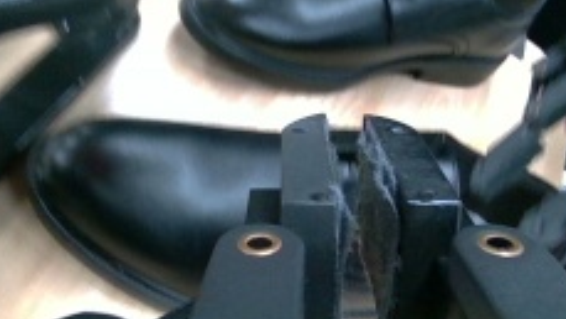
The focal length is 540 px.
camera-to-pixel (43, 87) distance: 293 mm
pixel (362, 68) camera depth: 378 mm
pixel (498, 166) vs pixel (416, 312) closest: pixel (416, 312)
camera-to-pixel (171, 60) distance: 349 mm
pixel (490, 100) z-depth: 462 mm
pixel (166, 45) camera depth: 353 mm
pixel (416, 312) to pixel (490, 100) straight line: 418 mm
